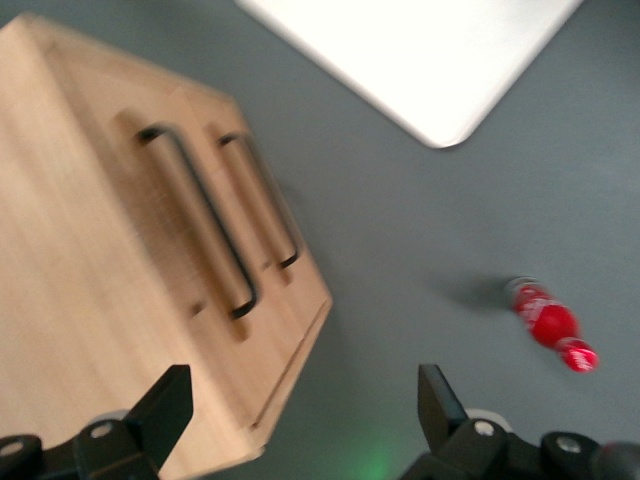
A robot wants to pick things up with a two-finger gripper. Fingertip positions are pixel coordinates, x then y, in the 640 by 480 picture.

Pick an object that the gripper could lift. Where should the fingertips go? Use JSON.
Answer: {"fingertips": [[539, 357], [596, 329]]}

